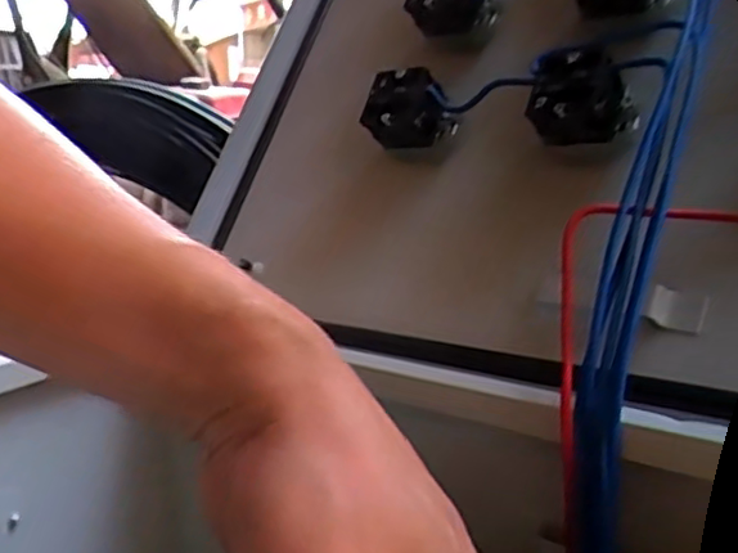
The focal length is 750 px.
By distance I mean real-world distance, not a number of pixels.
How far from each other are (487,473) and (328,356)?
0.116 m

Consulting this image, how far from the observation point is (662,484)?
0.253 m

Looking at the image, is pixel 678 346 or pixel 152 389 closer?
pixel 152 389

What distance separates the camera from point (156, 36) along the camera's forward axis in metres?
1.701

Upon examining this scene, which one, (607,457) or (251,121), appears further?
(251,121)

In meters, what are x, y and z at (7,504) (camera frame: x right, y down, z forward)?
(-0.181, 0.114, 0.376)

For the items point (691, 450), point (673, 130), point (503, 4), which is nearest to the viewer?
point (691, 450)

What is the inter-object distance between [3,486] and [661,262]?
322 mm

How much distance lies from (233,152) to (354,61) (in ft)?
0.570

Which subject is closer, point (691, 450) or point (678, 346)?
point (691, 450)

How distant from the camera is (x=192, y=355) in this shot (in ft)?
0.697

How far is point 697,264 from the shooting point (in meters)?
0.280

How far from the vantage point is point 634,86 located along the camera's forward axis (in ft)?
1.011

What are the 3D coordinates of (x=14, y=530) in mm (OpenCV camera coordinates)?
(-180, 129, 383)

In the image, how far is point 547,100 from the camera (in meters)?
0.308

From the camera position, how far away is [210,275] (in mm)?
216

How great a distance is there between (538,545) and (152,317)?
178mm

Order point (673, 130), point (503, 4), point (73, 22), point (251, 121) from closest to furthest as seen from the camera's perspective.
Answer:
1. point (673, 130)
2. point (503, 4)
3. point (251, 121)
4. point (73, 22)

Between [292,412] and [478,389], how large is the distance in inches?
4.24

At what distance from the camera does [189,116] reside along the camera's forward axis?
63.6 cm

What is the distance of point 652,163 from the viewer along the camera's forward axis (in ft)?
0.905

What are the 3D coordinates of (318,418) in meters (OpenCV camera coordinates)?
(-0.014, 0.038, 0.202)

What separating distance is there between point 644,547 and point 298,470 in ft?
0.478
